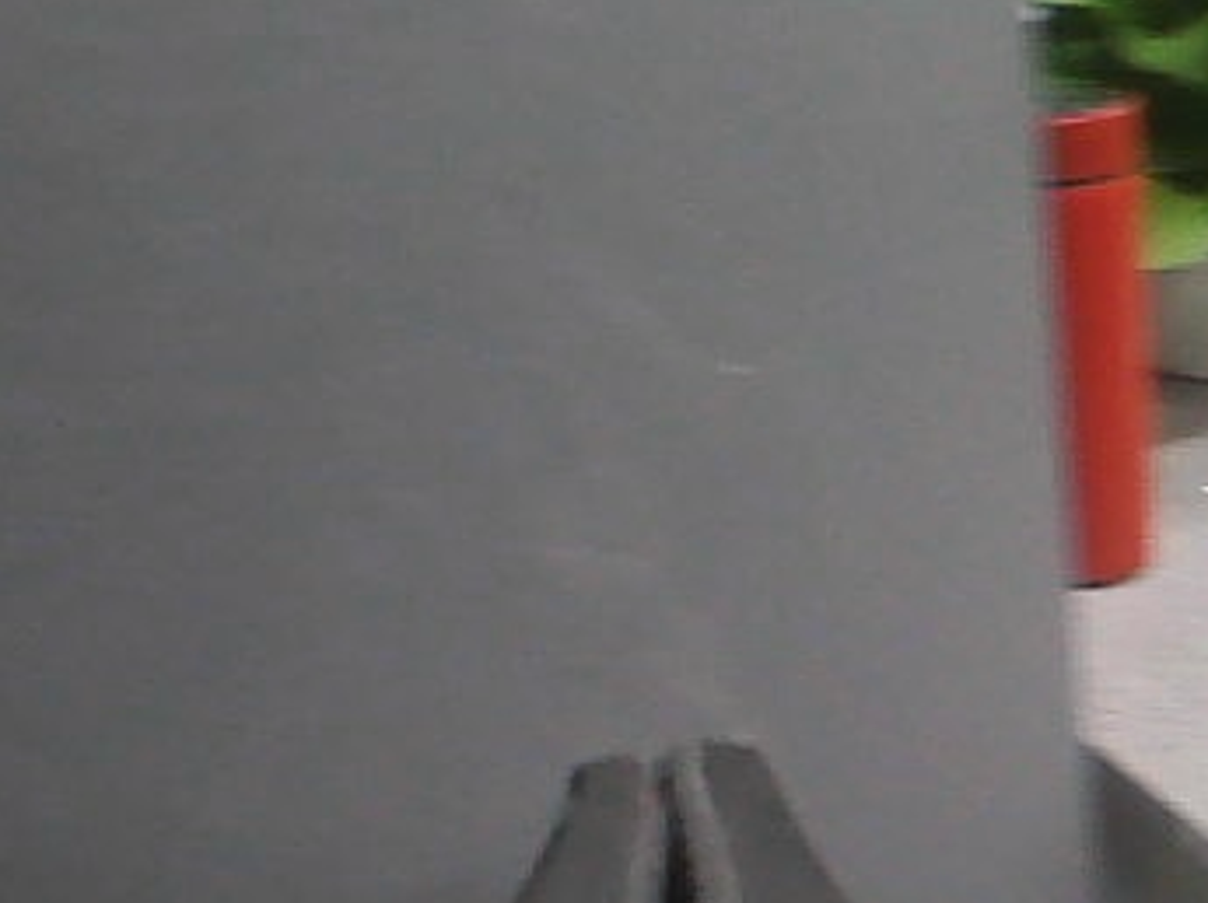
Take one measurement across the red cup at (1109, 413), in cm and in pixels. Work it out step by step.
True size: about 22.8 cm
Opposite edges: (1091, 108), (1119, 583)
Size in pixels = sqrt((1119 - 1091)^2 + (583 - 108)^2) = 476 px
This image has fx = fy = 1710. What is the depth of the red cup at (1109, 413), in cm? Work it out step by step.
Distance from the camera = focal length * true size / size in pixels = 1710 * 22.8 / 476 = 81.9 cm
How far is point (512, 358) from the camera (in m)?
0.346
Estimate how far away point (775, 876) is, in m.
0.094
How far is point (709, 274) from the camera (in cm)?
37.3
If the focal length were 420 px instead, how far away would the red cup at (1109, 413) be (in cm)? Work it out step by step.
Distance from the camera = focal length * true size / size in pixels = 420 * 22.8 / 476 = 20.1 cm
